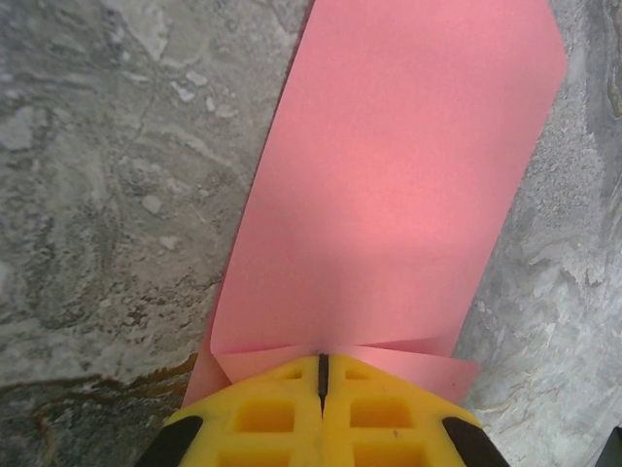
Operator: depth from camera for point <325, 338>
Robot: Somewhere near 92mm.
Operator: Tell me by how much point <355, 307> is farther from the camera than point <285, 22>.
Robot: I'd say 34mm.
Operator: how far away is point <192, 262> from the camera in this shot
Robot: That's 65mm.
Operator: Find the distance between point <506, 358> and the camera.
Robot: The camera is 172mm from point <506, 358>.
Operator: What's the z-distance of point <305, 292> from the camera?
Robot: Around 84mm.
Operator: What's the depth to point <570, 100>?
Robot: I'd estimate 132mm.
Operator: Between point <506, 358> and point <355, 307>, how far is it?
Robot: roughly 116mm
